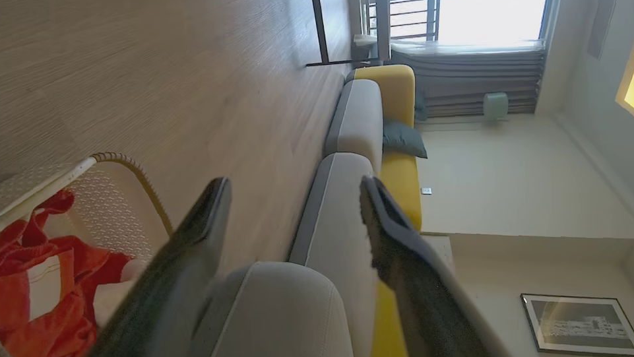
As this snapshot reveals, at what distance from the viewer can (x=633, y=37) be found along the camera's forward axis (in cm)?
240.7

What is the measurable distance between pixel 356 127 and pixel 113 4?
1.76 m

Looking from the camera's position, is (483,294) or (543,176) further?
(543,176)

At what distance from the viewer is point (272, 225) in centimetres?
130.8

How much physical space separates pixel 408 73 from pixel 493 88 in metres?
1.31

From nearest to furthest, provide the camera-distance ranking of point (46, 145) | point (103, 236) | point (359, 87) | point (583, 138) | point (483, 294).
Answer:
point (46, 145) → point (103, 236) → point (483, 294) → point (359, 87) → point (583, 138)

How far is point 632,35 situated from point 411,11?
1891mm

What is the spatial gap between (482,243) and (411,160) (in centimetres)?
83.5

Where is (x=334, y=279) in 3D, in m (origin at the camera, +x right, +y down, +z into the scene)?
(0.065, 0.384, 1.285)

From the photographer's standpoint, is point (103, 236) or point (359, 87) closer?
point (103, 236)

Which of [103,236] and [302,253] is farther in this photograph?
[302,253]

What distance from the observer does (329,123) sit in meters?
2.37

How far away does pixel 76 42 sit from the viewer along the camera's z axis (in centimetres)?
48.1

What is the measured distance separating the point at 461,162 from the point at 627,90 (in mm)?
1347

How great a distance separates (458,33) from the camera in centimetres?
343.4

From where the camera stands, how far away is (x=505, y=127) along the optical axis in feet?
11.69

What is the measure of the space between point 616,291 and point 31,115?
3.25 m

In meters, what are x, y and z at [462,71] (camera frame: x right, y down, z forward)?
(1.583, -1.171, 3.477)

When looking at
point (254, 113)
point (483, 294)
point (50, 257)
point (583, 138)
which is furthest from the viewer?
point (583, 138)

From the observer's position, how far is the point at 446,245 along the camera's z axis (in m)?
2.49

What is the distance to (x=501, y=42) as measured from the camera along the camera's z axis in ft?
10.99

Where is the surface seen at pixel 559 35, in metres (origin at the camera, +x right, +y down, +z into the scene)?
(2.363, -1.393, 3.040)

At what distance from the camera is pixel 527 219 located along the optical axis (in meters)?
2.56
